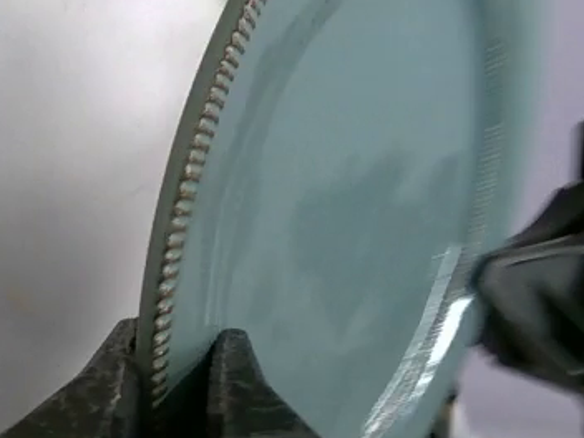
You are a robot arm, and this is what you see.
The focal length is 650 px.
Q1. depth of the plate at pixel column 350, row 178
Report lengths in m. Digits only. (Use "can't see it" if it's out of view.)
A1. 0.190

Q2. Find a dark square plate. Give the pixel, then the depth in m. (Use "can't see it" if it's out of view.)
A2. can't see it

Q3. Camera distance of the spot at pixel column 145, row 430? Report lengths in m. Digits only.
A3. 0.112

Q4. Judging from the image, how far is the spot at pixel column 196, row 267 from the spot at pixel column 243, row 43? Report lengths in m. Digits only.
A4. 0.040

